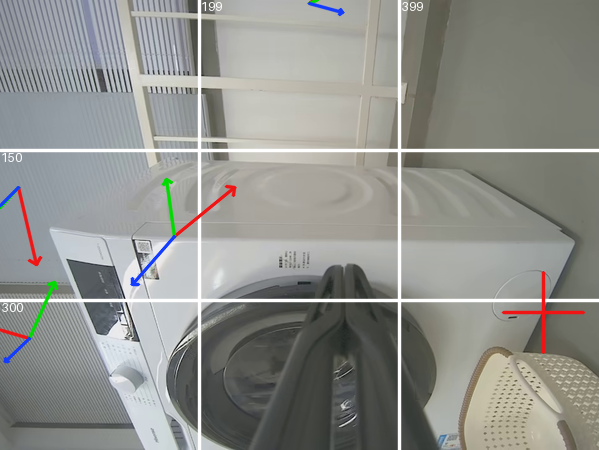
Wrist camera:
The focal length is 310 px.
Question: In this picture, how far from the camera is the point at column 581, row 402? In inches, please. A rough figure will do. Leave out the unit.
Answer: 12

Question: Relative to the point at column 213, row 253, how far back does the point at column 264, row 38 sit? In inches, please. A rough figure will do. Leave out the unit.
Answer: 23

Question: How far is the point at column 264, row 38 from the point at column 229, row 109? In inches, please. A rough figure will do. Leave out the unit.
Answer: 10

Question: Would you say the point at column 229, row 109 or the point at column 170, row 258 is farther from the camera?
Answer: point at column 229, row 109

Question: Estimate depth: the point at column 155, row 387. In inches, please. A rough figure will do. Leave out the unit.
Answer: 20

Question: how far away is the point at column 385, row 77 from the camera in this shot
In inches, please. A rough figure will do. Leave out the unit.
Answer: 41

